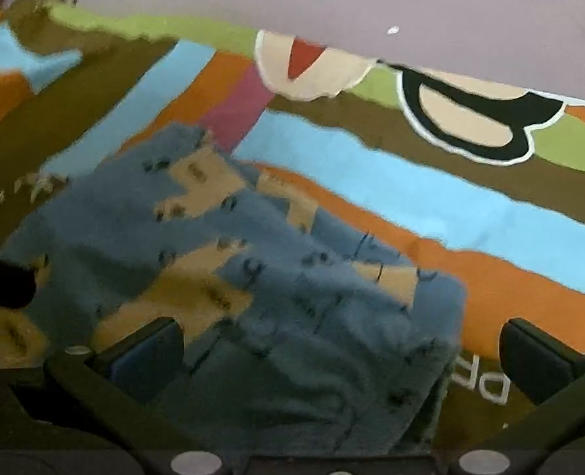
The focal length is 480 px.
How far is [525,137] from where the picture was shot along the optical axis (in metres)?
0.359

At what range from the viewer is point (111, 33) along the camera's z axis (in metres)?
0.448

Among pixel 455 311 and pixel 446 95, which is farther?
pixel 446 95

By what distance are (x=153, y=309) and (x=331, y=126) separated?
0.219m

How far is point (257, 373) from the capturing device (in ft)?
0.562

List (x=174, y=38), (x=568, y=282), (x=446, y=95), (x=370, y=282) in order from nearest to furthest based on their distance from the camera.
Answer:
(x=370, y=282) < (x=568, y=282) < (x=446, y=95) < (x=174, y=38)

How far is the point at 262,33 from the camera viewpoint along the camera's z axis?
453 mm

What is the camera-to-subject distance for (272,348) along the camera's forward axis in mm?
178

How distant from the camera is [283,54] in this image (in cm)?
43.4

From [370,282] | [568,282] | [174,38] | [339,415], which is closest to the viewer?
[339,415]

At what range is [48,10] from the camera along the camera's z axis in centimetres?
46.4

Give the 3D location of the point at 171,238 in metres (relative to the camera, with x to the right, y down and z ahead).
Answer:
(-0.054, 0.001, 0.214)

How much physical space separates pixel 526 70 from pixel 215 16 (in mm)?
344

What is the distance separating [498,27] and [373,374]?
0.402m

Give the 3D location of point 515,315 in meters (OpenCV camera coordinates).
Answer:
(0.116, 0.042, 0.236)

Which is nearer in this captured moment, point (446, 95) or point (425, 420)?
point (425, 420)

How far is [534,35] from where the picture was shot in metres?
0.416

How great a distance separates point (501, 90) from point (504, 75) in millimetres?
66

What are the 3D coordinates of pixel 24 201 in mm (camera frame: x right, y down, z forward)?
(-180, -21, 293)

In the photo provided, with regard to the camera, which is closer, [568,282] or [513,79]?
[568,282]

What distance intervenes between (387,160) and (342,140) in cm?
3.6

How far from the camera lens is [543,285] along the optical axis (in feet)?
0.822

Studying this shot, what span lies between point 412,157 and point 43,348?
26.4 centimetres
